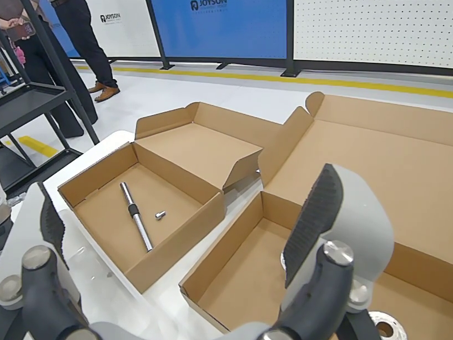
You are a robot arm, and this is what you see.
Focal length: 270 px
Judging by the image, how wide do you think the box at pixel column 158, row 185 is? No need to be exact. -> The span of the box at pixel column 158, row 185 from edge to edge is 22 cm.
